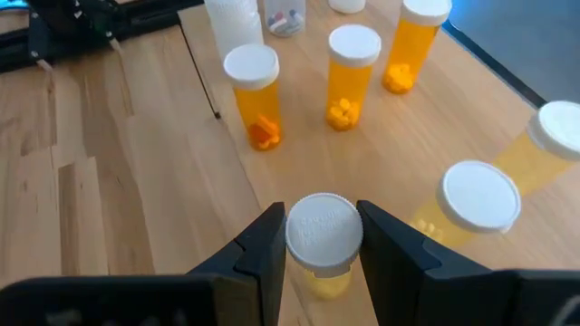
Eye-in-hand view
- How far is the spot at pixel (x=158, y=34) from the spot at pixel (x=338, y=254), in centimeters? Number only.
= 52.0
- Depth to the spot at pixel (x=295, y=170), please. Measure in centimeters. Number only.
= 17.9
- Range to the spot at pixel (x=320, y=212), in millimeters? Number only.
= 99
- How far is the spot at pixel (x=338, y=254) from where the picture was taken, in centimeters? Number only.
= 9.1
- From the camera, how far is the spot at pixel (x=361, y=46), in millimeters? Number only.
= 146
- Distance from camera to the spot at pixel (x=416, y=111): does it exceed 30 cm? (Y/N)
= N.
